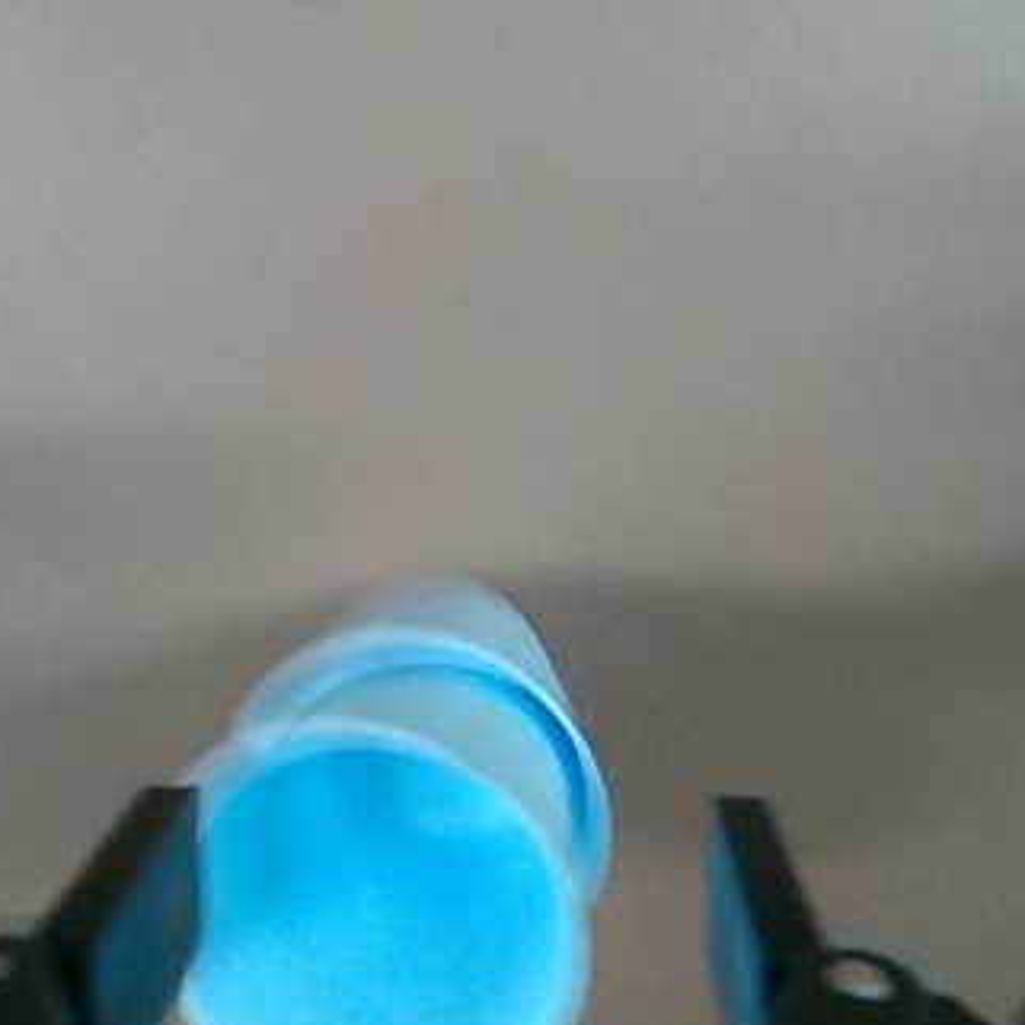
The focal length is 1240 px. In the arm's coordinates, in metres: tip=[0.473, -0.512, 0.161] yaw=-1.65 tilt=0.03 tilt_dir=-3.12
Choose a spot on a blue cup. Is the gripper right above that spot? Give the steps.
Blue cup: at (400, 889)
Going straight down, the gripper lands at: (471, 738)
Gap right in the image ≈ -0.012 m
Gap up in the image ≈ -0.021 m
Image right, in the arm's axes = (cos(yaw), sin(yaw)) = (cos(-1.65), sin(-1.65)) = (-0.079, -0.997)
Image up, in the arm's axes = (-sin(yaw), cos(yaw)) = (0.997, -0.079)
Move = gap right × image right + gap up × image up = -0.012 × (-0.079, -0.997) + (-0.021) × (0.997, -0.079) = (-0.020, 0.014) m
New position = tip + move = (0.473, -0.512) + (-0.020, 0.014) = (0.453, -0.498) m
Distance to move = √((-0.020)² + 0.014²) = 0.024 m
Lined up (within 0.02 m)? 0.024 ≥ 0.02, so no
